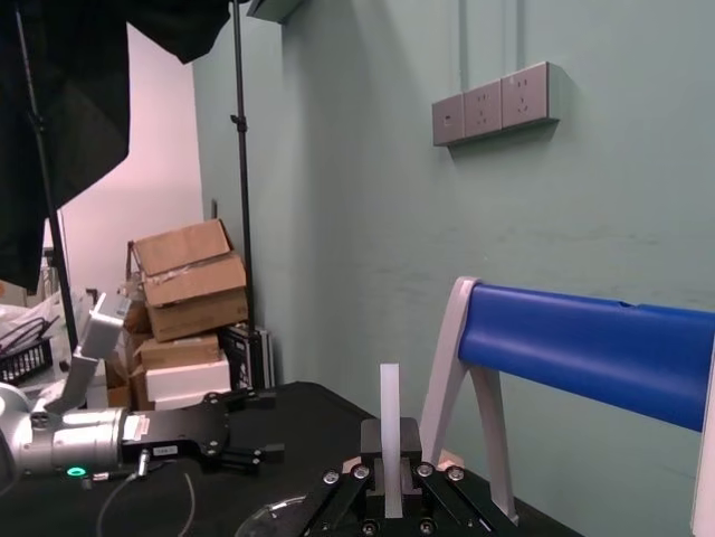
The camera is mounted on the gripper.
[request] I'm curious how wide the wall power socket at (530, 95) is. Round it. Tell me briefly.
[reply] Looks like 0.09 metres.
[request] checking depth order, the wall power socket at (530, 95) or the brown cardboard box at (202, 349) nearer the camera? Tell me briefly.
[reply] It looks like the wall power socket is nearer.
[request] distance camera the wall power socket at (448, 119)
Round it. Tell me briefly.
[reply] About 0.86 metres from the camera.
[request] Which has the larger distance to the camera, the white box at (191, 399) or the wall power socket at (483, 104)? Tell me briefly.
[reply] My answer is the white box.
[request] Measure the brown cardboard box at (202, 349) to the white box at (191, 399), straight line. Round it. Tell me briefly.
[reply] The distance is about 0.19 metres.
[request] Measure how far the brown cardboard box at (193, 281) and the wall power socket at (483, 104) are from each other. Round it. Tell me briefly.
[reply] Just about 1.37 metres.
